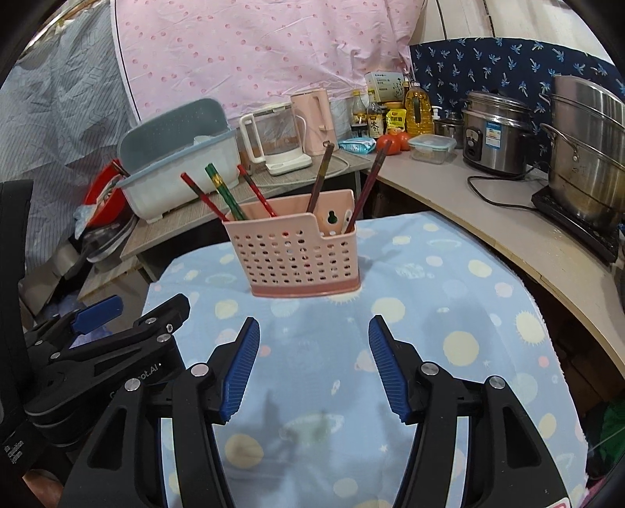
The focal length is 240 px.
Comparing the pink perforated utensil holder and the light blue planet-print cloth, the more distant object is the pink perforated utensil holder.
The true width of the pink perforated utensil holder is 177 millimetres.
